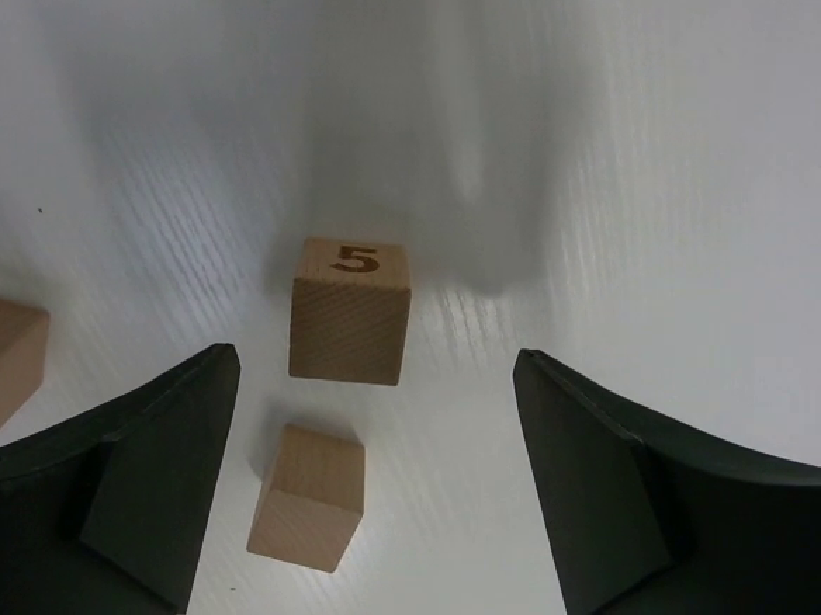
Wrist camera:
Question: Scanning the photo from top to bottom, do you reach the plain light-brown wooden cube @ (309, 508) before the small light-brown wooden cube @ (350, 285)?
Answer: no

Question: With a gradient filter shading the upper part of the frame, which of the small light-brown wooden cube @ (350, 285) or the plain light-brown wooden cube @ (309, 508) receives heavier shading?
Answer: the small light-brown wooden cube

